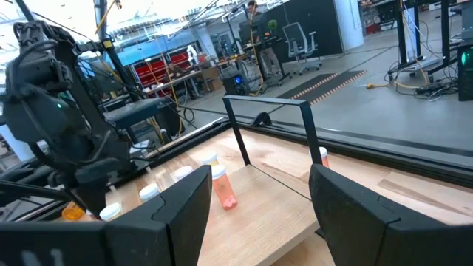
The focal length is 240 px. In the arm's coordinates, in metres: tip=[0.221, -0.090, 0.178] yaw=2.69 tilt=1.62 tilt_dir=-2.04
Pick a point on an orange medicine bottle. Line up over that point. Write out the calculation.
Orange medicine bottle: at (220, 183)
Spot straight below the gripper: below the picture
Gap right in the picture: about -0.074 m
Gap up in the picture: about 0.210 m
Picture right, in the arm's axes = (cos(yaw), sin(yaw)) = (cos(2.69), sin(2.69)) = (-0.900, 0.436)
Picture up, in the arm's axes = (-sin(yaw), cos(yaw)) = (-0.436, -0.900)
Move = gap right * picture right + gap up * picture up = -0.074 * (-0.900, 0.436) + 0.210 * (-0.436, -0.900) = (-0.025, -0.221) m
New position = tip + move = (0.221, -0.090) + (-0.025, -0.221) = (0.196, -0.311) m
Distance to move = sqrt((-0.025)^2 + (-0.221)^2) = 0.222 m
Lined up to begin with (within 0.02 m)? 0.222 >= 0.02, so no
